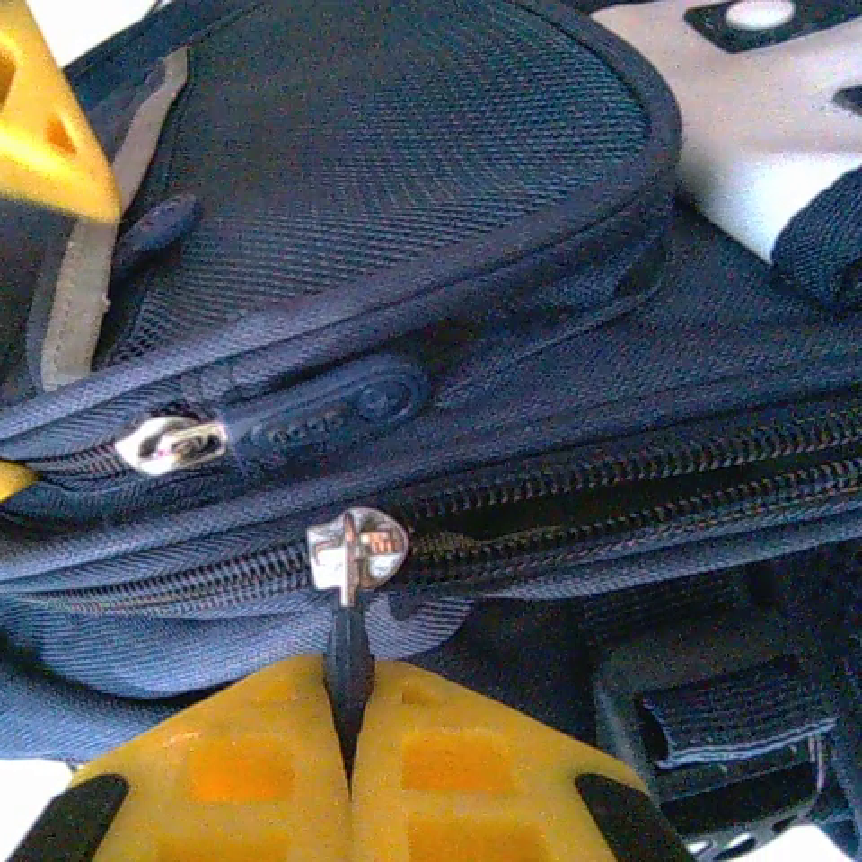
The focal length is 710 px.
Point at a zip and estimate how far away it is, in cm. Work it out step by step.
Position in the image: (500, 525)
Opposite edges: (456, 478), (482, 584)
Apparent size = sqrt((482 - 456)^2 + (584 - 478)^2) = 109 px
True size: about 1.5 cm
Depth = focal length * true size / apparent size = 710 * 1.5 / 109 = 9.8 cm
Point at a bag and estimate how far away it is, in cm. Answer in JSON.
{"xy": [408, 279], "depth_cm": 9.5}
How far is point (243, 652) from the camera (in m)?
0.114
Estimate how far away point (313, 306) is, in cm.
9.6
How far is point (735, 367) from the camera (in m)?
0.098
